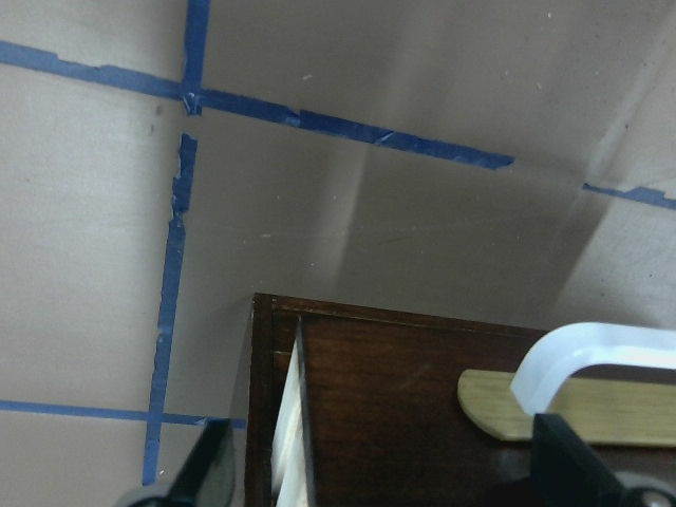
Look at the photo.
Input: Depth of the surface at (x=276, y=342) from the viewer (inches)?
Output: 10.7 in
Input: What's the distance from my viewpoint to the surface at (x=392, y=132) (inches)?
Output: 10.7 in
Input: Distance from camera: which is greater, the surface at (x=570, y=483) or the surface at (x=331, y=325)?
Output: the surface at (x=331, y=325)
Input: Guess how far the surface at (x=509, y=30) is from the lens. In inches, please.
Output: 9.9 in
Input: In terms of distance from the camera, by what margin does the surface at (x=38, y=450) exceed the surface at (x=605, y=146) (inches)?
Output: 2.7 in
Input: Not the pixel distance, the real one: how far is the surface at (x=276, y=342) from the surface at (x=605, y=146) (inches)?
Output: 8.9 in
